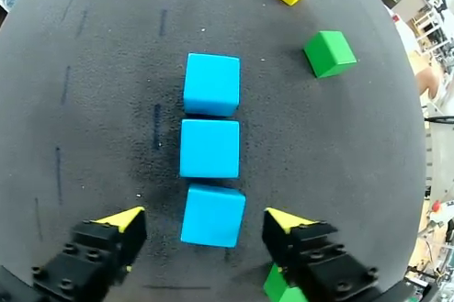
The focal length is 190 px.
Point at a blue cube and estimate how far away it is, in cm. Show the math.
Pixel: (211, 79)
Edge pixels: (184, 82), (239, 87)
Apparent size = √((239 − 184)² + (87 − 82)²) = 55 px
Real size ≈ 3.0 cm
Depth = focal length × real size ÷ apparent size = 190 × 3.0 ÷ 55 = 10.4 cm
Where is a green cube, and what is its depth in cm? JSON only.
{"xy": [328, 51], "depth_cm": 11.2}
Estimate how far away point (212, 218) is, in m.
0.092
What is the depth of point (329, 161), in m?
0.130
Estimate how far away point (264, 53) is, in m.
0.137
